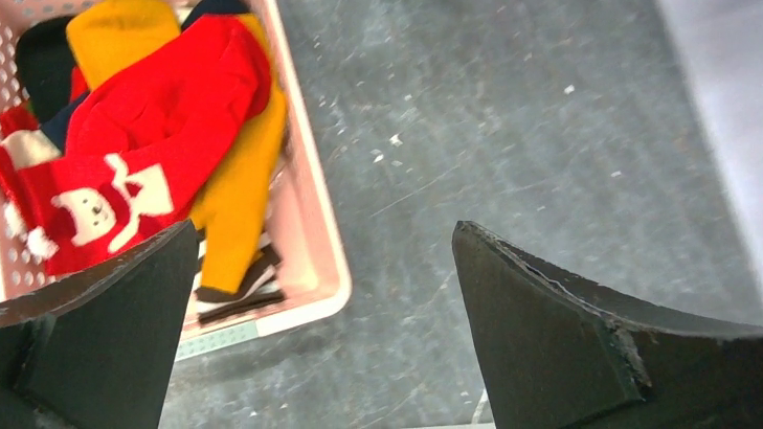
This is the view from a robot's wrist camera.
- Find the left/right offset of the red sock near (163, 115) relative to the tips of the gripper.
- Just about 0.122 m left.
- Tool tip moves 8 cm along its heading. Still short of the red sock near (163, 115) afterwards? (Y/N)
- Y
